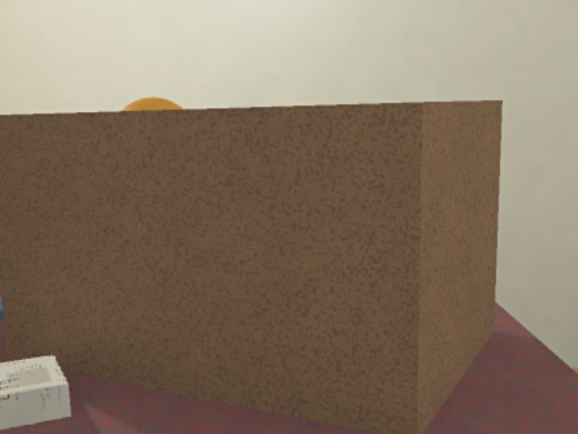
Give the depth of point (446, 251) relative to the camera. (Unit: inches) Leave out the unit.
Answer:
20.5
Depth ordering question: point (411, 285) in front of point (458, 362) relative to the camera? (yes/no)
Answer:
yes
At what distance from the camera does point (54, 205) appear? (Unit: inches) Leave out the unit.
Answer:
23.2
quick q: point (174, 242) under 38 inches from the cam? (yes/no)
Answer:
yes
distance from camera to point (309, 143)? (Unit: inches) Leave out the unit.
Answer:
19.0
Tell me how far into the scene point (194, 268) sits, measured from the camera. (Unit: inches) Leave out the unit.
Answer:
21.1
